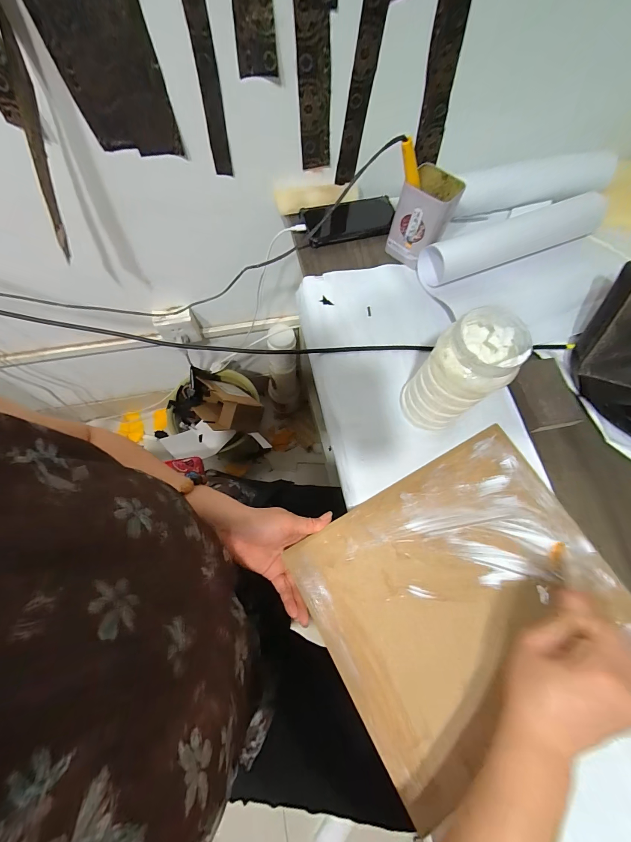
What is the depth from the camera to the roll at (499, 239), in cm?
51.2
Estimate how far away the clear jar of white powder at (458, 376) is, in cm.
36.1
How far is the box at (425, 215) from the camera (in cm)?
48.8
